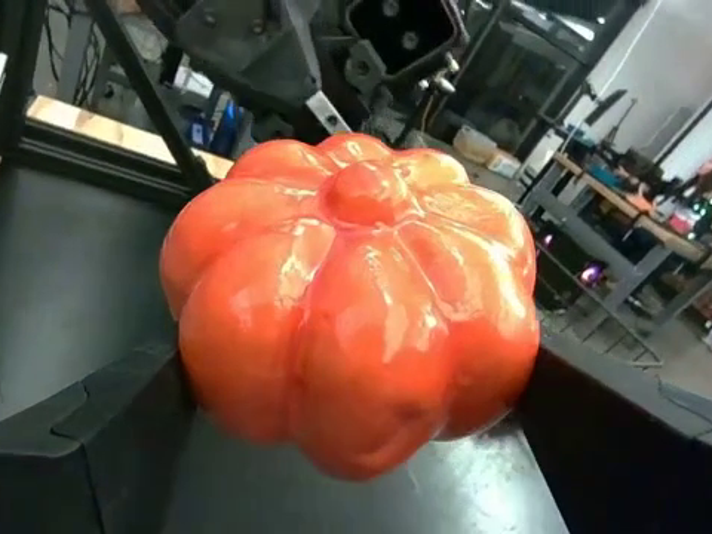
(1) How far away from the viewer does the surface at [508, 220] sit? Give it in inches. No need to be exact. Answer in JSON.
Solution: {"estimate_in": 4}
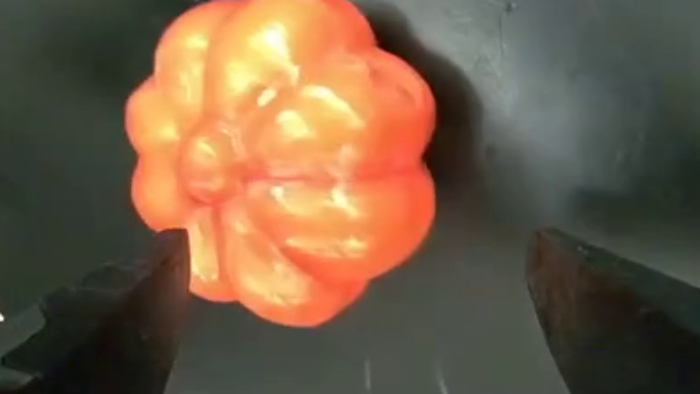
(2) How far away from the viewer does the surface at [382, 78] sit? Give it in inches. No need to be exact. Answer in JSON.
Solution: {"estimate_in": 5}
